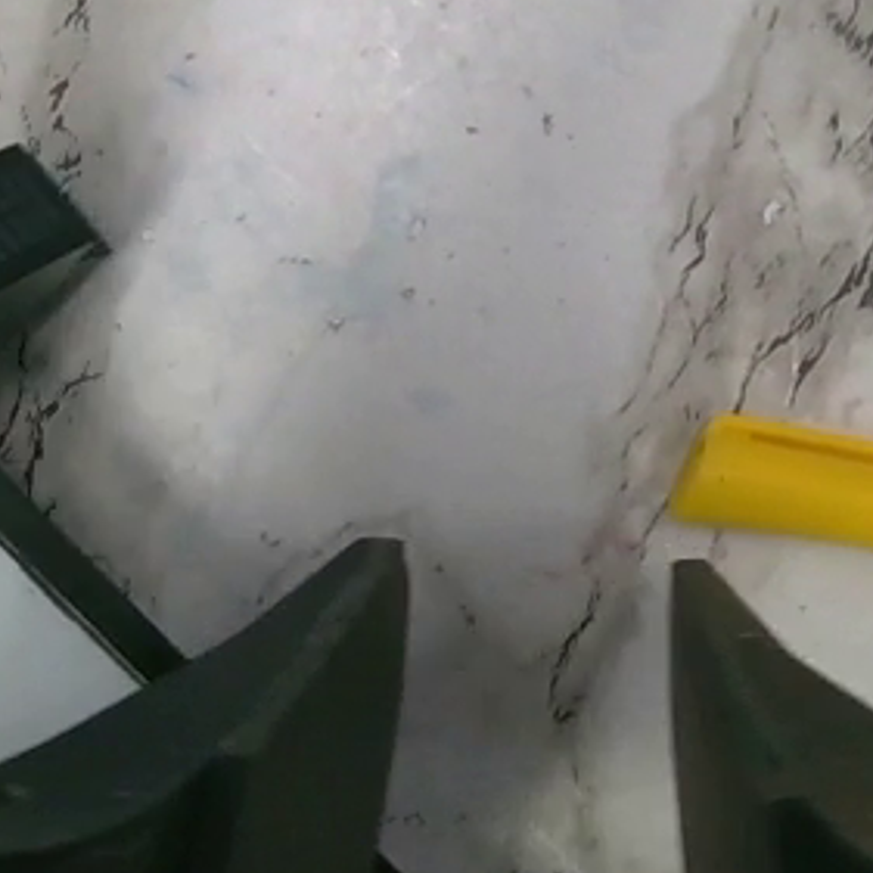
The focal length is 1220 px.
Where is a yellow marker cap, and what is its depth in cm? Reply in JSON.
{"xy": [831, 492], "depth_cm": 15.8}
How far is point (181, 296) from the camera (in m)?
0.152
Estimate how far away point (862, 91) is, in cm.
16.1
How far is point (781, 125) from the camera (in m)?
0.160
